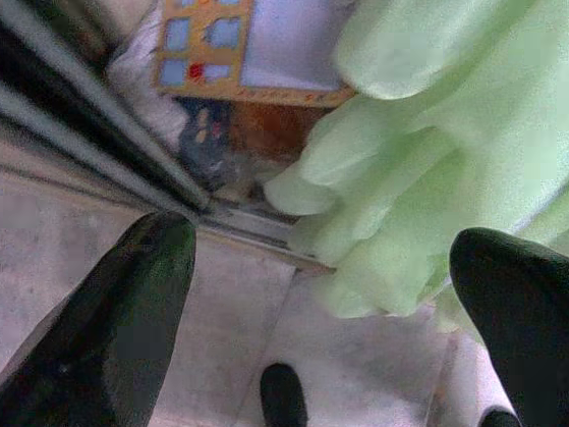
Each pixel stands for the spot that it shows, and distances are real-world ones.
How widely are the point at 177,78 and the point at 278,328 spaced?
430 mm

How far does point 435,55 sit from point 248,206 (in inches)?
19.19

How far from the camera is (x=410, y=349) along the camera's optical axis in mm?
647

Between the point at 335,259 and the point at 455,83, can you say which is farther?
the point at 335,259

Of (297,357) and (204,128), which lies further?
(297,357)

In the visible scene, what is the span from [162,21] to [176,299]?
378 millimetres

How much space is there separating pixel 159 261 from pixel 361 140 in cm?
19.5

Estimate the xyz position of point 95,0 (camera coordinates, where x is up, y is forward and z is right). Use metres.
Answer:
(0.176, 0.347, -0.157)

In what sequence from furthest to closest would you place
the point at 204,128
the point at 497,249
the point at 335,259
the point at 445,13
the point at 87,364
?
the point at 204,128, the point at 335,259, the point at 445,13, the point at 497,249, the point at 87,364

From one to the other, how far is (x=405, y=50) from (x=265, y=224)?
0.47 metres

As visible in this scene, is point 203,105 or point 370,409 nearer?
point 203,105

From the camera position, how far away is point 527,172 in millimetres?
167

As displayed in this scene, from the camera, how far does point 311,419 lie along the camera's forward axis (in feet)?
2.10

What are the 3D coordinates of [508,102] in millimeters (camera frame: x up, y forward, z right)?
(42, 153, 85)

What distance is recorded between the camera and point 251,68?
350 millimetres

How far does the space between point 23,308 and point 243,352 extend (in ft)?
1.25

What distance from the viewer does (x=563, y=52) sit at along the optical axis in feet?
0.45

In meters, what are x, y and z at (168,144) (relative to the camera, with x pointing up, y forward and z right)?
(0.067, 0.405, -0.112)

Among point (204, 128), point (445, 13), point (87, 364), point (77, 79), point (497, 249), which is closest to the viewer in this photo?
point (87, 364)

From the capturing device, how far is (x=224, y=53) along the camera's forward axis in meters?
0.36

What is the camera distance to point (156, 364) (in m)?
0.08

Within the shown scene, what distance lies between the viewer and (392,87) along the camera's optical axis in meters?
0.18

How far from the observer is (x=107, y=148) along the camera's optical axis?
32.6 centimetres
